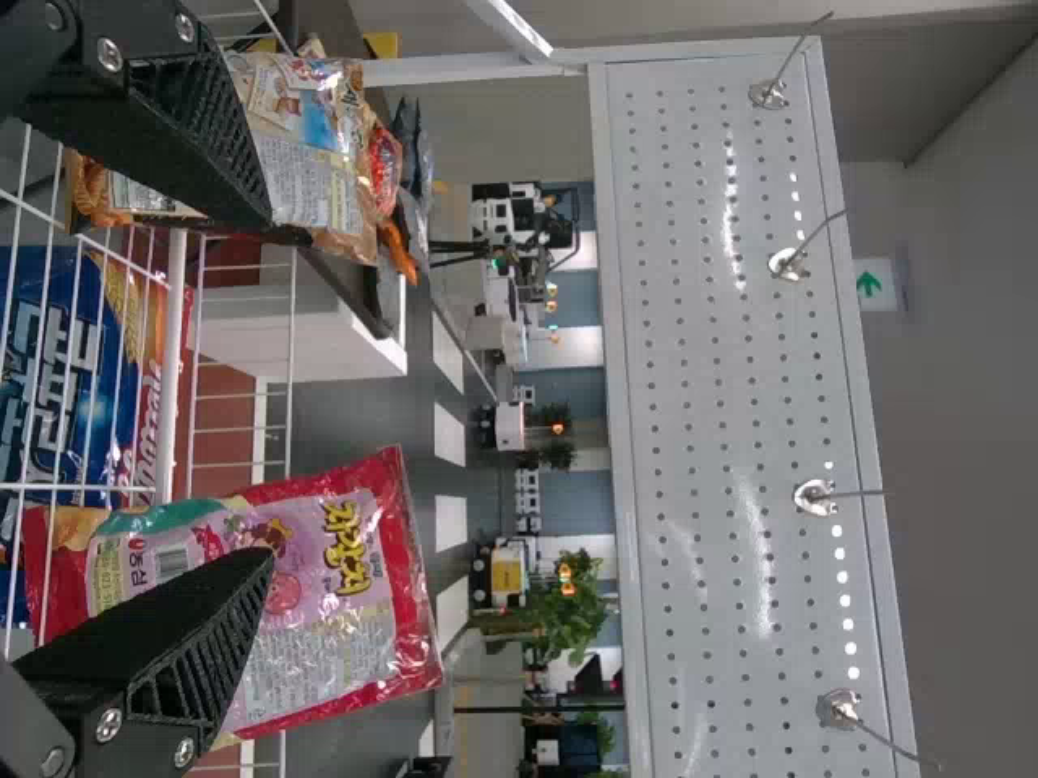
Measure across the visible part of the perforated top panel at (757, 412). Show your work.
Real size: about 19.5 cm
Edges: (609, 423), (871, 405)
Size in pixels = sqrt((871 - 609)^2 + (423 - 405)^2) = 263 px
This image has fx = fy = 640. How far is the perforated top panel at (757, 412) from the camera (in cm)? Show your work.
Depth = focal length * real size / size in pixels = 640 * 19.5 / 263 = 47.5 cm
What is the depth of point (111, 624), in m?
0.12
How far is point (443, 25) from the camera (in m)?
1.96
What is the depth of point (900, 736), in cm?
43.7
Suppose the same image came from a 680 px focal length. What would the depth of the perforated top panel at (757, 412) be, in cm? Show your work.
Depth = focal length * real size / size in pixels = 680 * 19.5 / 263 = 50.4 cm
